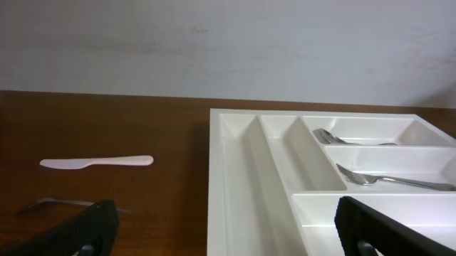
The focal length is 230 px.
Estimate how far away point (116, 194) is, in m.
0.315
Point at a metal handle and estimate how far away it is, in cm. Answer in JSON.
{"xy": [439, 185], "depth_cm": 36.8}
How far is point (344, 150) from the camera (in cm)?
37.2
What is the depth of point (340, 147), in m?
0.370
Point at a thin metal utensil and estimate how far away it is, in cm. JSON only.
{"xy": [328, 136], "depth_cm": 45.1}
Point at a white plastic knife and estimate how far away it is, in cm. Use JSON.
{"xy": [138, 160], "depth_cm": 37.6}
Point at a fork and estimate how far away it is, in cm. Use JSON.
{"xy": [360, 178], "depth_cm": 36.8}
